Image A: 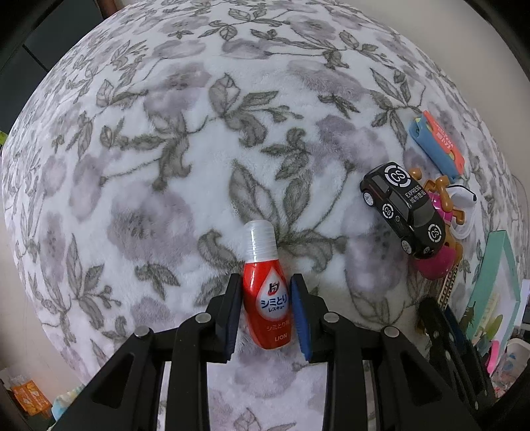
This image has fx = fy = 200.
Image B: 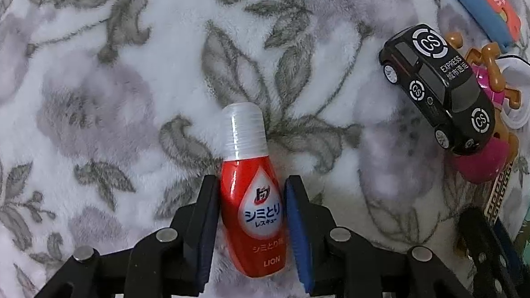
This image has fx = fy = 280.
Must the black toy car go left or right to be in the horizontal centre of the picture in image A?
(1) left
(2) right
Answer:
(1)
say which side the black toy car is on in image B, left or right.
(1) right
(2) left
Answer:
(1)
